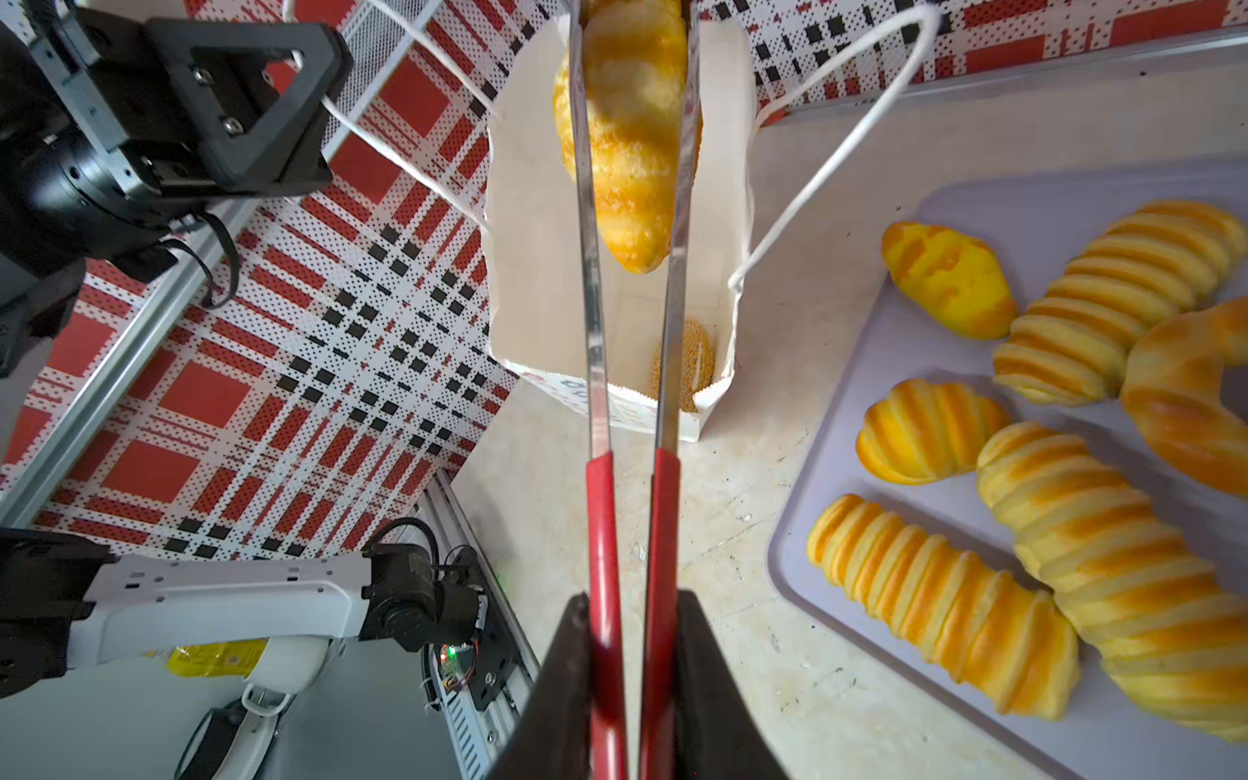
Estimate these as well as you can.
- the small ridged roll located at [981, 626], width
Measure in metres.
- Around 0.059 m across.
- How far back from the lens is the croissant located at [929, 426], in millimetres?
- Somewhere near 291 mm.
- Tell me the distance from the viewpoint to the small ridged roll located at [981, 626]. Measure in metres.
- About 0.237 m.
